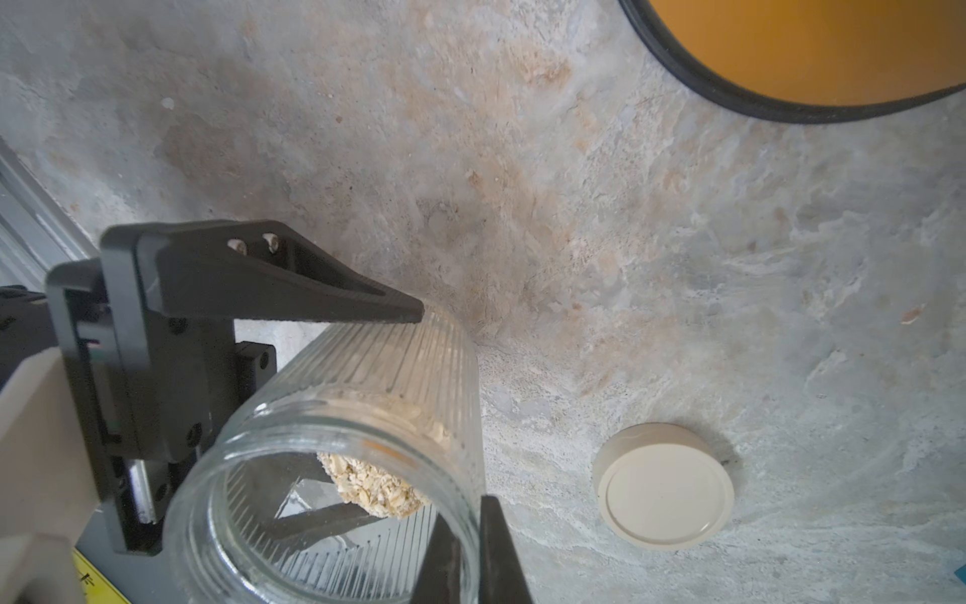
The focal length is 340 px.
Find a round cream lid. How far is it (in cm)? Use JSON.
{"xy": [662, 485], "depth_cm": 22.0}
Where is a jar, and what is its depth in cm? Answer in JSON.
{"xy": [243, 548], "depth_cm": 10.7}
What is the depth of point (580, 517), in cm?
25.9
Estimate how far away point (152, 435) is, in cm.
11.1
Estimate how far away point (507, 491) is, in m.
0.263
